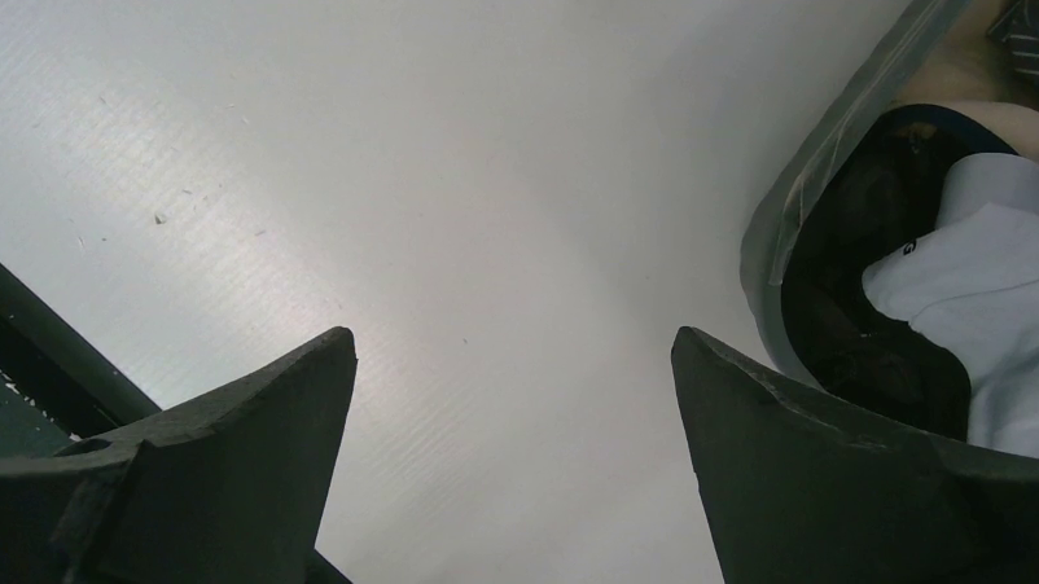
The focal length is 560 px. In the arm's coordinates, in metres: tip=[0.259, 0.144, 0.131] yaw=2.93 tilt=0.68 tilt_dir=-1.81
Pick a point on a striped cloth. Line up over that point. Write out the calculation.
Striped cloth: pixel (1029, 27)
Going straight down, the gripper lands at: (510, 254)
Offset right in the image ≈ 0.209 m
Offset up in the image ≈ 0.097 m
Image right, in the arm's axes = (cos(yaw), sin(yaw)) = (cos(2.93), sin(2.93)) = (-0.978, 0.210)
Image up, in the arm's axes = (-sin(yaw), cos(yaw)) = (-0.210, -0.978)
Move = offset right * image right + offset up * image up = 0.209 * (-0.978, 0.210) + 0.097 * (-0.210, -0.978) = (-0.225, -0.051) m
Goal = tip + move = (0.259, 0.144) + (-0.225, -0.051) = (0.034, 0.093) m
Distance to move = sqrt((-0.225)^2 + (-0.051)^2) = 0.231 m
Already lined up (within 0.02 m)? 0.231 >= 0.02, so no
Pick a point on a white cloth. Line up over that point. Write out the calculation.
White cloth: pixel (970, 282)
Going straight down, the gripper lands at: (510, 254)
Offset right in the image ≈ 0.161 m
Offset up in the image ≈ 0.003 m
Image right, in the arm's axes = (cos(yaw), sin(yaw)) = (cos(2.93), sin(2.93)) = (-0.978, 0.210)
Image up, in the arm's axes = (-sin(yaw), cos(yaw)) = (-0.210, -0.978)
Move = offset right * image right + offset up * image up = 0.161 * (-0.978, 0.210) + 0.003 * (-0.210, -0.978) = (-0.158, 0.031) m
Goal = tip + move = (0.259, 0.144) + (-0.158, 0.031) = (0.101, 0.175) m
Distance to move = sqrt((-0.158)^2 + 0.031^2) = 0.161 m
Already lined up (within 0.02 m)? 0.161 >= 0.02, so no
